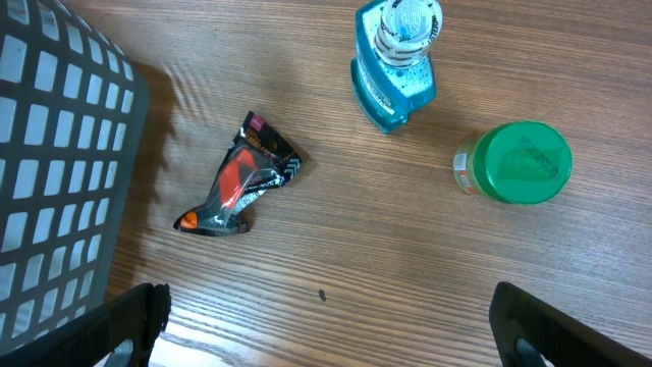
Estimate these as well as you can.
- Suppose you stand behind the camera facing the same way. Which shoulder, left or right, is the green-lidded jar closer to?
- right
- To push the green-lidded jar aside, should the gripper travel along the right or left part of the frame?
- right
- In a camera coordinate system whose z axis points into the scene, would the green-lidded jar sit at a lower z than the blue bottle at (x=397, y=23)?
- no
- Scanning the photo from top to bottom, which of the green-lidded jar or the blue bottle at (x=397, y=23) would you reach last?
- the green-lidded jar
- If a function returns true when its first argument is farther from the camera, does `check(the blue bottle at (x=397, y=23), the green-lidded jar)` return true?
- no
